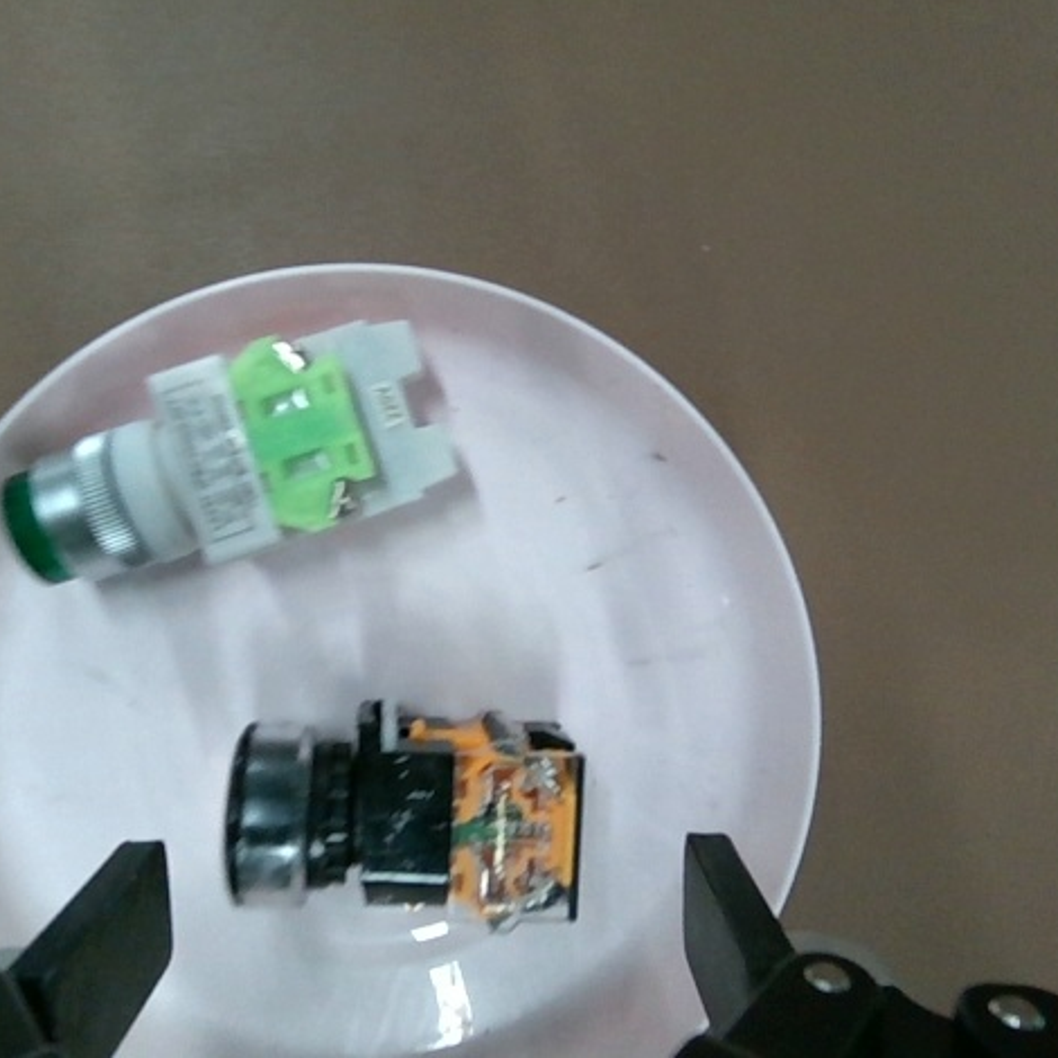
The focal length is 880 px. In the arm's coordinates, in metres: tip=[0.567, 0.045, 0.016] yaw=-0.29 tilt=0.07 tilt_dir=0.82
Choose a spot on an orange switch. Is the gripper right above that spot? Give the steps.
Orange switch: pixel (415, 818)
Where the gripper would land: (431, 857)
Gap right in the picture ≈ -0.003 m
Gap up in the picture ≈ 0.009 m
Picture right, in the arm's axes = (cos(yaw), sin(yaw)) = (cos(-0.29), sin(-0.29)) = (0.958, -0.286)
Picture up, in the arm's axes = (-sin(yaw), cos(yaw)) = (0.286, 0.958)
Move = gap right · picture right + gap up · picture up = -0.003 · (0.958, -0.286) + 0.009 · (0.286, 0.958) = (0.000, 0.009) m
Goal = tip + move = (0.567, 0.045) + (0.000, 0.009) = (0.567, 0.054) m
Length of the move = √(0.000² + 0.009²) = 0.009 m
Lined up (within 0.02 m)? 0.009 < 0.02, so yes
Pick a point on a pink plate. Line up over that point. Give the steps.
Pink plate: pixel (705, 543)
Where the gripper would land: (431, 857)
Gap right in the picture ≈ 0.059 m
Gap up in the picture ≈ 0.056 m
Picture right, in the arm's axes = (cos(yaw), sin(yaw)) = (cos(-0.29), sin(-0.29)) = (0.958, -0.286)
Picture up, in the arm's axes = (-sin(yaw), cos(yaw)) = (0.286, 0.958)
Move = gap right · picture right + gap up · picture up = 0.059 · (0.958, -0.286) + 0.056 · (0.286, 0.958) = (0.073, 0.037) m
Goal = tip + move = (0.567, 0.045) + (0.073, 0.037) = (0.640, 0.082) m
Length of the move = √(0.073² + 0.037²) = 0.082 m
Already lined up (within 0.02 m)? 0.082 ≥ 0.02, so no
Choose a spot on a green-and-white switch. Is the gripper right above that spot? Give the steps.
Green-and-white switch: pixel (244, 460)
Where the gripper would land: (431, 857)
Gap right in the picture ≈ -0.032 m
Gap up in the picture ≈ 0.075 m
Picture right, in the arm's axes = (cos(yaw), sin(yaw)) = (cos(-0.29), sin(-0.29)) = (0.958, -0.286)
Picture up, in the arm's axes = (-sin(yaw), cos(yaw)) = (0.286, 0.958)
Move = gap right · picture right + gap up · picture up = -0.032 · (0.958, -0.286) + 0.075 · (0.286, 0.958) = (-0.009, 0.081) m
Goal = tip + move = (0.567, 0.045) + (-0.009, 0.081) = (0.558, 0.126) m
Length of the move = √((-0.009)² + 0.081²) = 0.081 m
Lined up (within 0.02 m)? 0.081 ≥ 0.02, so no
